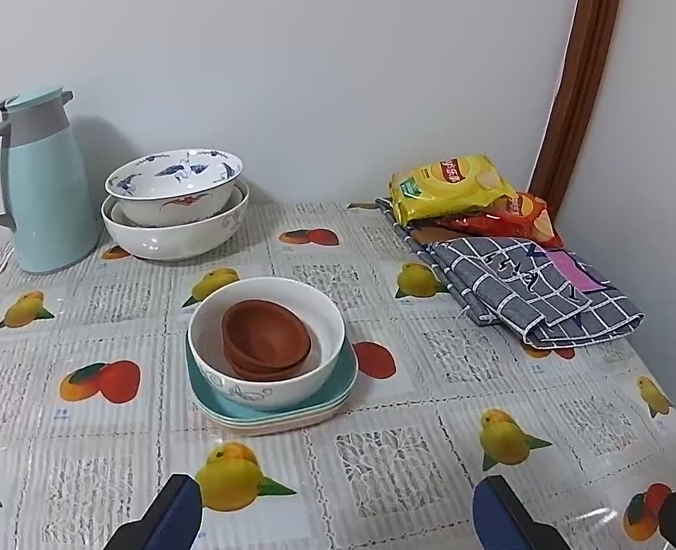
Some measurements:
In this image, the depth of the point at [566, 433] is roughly 36 centimeters.
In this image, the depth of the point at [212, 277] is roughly 48 centimeters.
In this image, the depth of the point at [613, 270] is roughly 67 centimeters.
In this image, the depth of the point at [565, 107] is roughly 69 centimeters.
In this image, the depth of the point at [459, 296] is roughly 50 centimeters.
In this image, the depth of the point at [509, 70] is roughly 67 centimeters.
